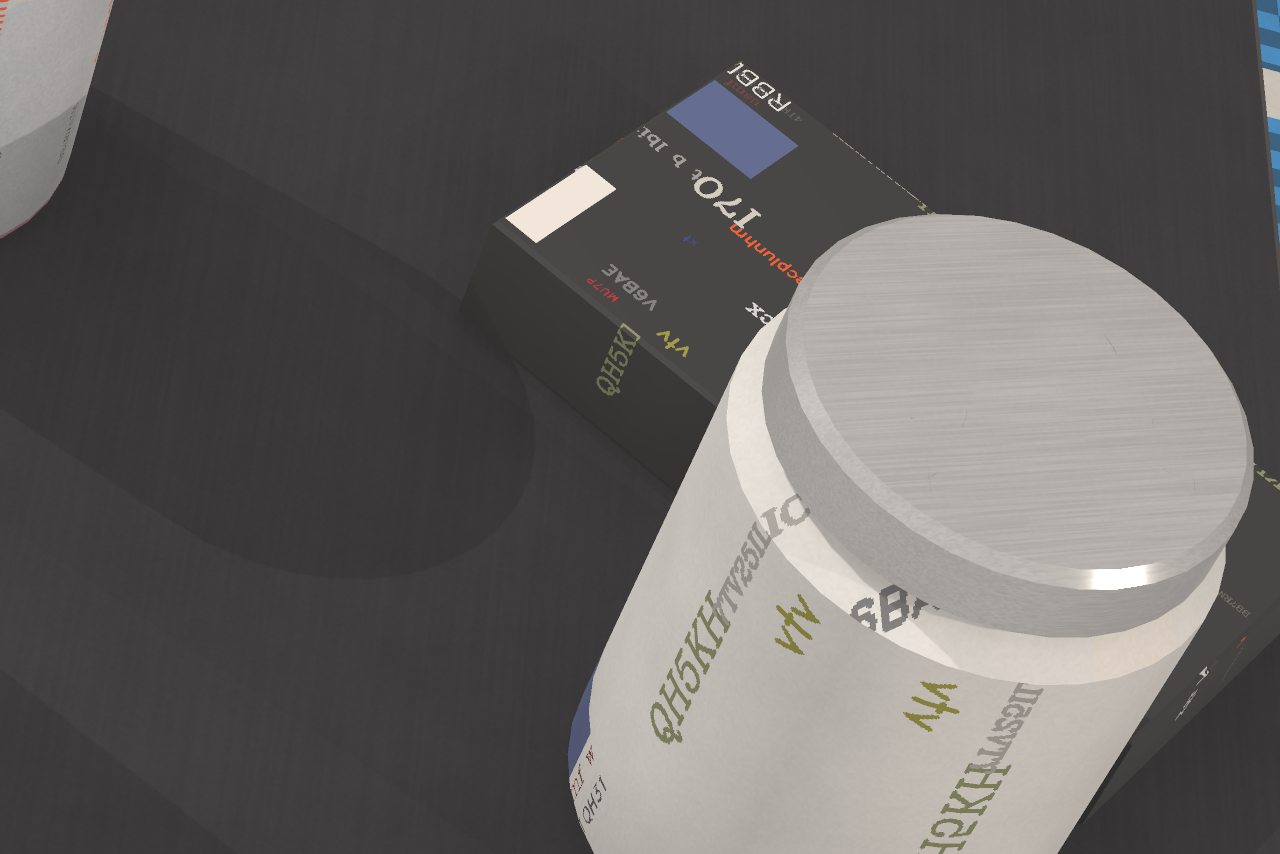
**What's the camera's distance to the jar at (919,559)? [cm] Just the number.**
57.2

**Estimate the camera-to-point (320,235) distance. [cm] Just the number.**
72.9

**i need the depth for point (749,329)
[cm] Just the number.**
71.1

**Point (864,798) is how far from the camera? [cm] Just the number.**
60.2

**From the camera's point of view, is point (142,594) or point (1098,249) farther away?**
point (1098,249)

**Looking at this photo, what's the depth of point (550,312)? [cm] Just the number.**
71.1

